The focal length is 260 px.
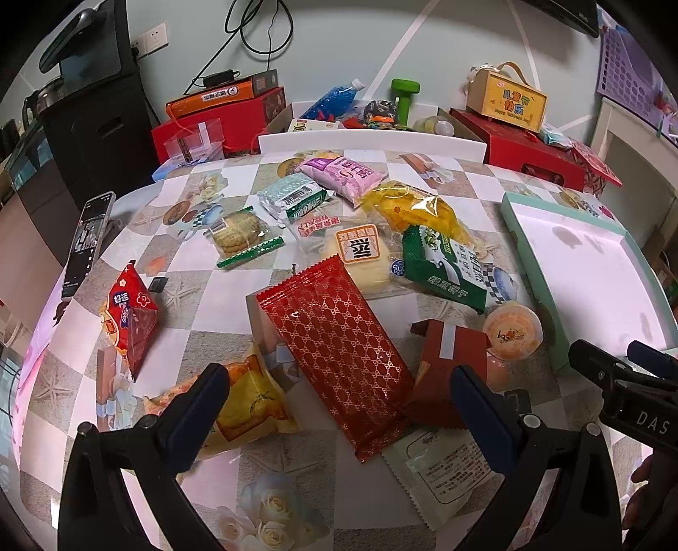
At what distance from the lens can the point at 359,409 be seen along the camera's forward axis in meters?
0.141

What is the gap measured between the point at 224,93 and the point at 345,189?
1.366 ft

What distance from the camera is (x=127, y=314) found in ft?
0.474

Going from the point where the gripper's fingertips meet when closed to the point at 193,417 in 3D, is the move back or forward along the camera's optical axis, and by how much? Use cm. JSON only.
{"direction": "back", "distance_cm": 6.0}

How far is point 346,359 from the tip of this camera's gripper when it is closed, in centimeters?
2.1

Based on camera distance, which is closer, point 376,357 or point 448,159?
point 376,357

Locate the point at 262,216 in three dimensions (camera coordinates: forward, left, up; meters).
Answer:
(0.282, 0.087, 0.087)

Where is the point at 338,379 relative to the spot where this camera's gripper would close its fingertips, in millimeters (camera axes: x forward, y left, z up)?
(15, 0, -16)

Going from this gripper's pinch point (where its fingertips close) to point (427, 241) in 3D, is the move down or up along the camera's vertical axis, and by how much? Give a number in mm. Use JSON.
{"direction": "up", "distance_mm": 72}

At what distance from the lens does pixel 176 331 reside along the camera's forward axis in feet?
0.627

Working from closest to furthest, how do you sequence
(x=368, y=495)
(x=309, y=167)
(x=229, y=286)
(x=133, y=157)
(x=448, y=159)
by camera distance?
(x=368, y=495) < (x=229, y=286) < (x=309, y=167) < (x=448, y=159) < (x=133, y=157)

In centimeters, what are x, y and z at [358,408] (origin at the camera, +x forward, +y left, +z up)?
(14.1, -1.2, -6.8)

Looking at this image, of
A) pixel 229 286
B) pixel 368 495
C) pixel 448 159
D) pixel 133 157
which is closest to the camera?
pixel 368 495

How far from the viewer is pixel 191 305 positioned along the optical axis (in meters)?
0.207

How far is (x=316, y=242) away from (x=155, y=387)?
0.567 ft

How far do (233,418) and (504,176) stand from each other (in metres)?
0.474

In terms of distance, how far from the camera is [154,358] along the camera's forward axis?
0.175 meters

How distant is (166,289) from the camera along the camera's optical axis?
0.219 meters

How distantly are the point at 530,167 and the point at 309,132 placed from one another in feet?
1.566

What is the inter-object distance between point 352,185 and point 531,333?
0.741 ft

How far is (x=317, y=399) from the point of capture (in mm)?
160

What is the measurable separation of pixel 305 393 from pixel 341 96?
2.056 ft

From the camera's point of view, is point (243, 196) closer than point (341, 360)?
No

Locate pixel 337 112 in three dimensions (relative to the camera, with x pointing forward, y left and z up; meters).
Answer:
(0.526, 0.001, 0.435)

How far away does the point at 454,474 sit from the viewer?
0.393 ft

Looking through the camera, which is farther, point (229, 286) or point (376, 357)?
point (229, 286)

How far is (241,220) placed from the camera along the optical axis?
24.5 centimetres
